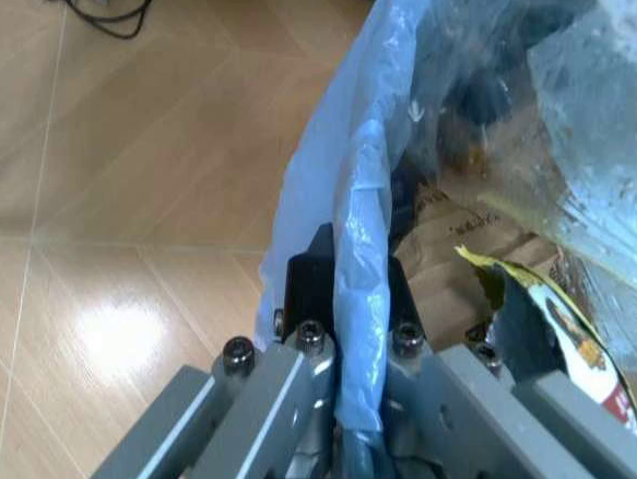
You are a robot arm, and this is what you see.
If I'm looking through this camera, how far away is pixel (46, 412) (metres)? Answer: ~0.661 m
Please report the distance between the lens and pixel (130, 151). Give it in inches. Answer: ~31.0 in
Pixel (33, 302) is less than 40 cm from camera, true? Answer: no
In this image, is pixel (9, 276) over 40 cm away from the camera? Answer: yes
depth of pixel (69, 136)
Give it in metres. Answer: ~0.762 m
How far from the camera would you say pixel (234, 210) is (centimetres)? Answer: ~82.4 cm
